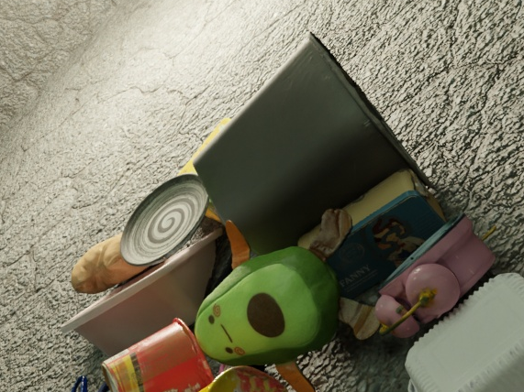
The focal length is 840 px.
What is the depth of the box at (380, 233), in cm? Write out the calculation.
Endpoints: (335, 272), (427, 187)
Actual size ≈ 14.6 cm
Size in pixels = √((427 − 335)² + (272 − 187)²) = 125 px
Depth = focal length × actual size ÷ size in pixels = 840 × 14.6 ÷ 125 = 98.1 cm
